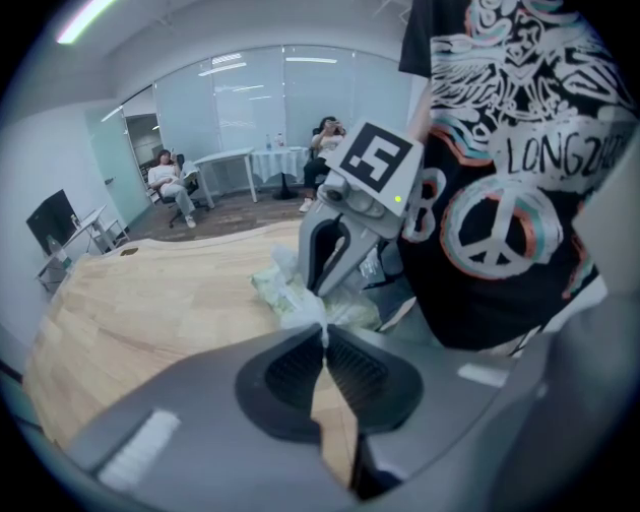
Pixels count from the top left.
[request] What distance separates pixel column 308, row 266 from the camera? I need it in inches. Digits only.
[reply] 7.1
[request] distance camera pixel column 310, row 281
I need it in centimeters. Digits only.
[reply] 18.0
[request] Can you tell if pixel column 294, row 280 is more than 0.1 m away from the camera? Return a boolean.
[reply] True
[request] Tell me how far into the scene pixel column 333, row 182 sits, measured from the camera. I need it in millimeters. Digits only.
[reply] 132
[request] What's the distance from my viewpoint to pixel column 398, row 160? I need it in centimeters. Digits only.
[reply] 10.1
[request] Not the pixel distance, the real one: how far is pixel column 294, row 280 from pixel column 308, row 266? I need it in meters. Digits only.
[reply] 0.032
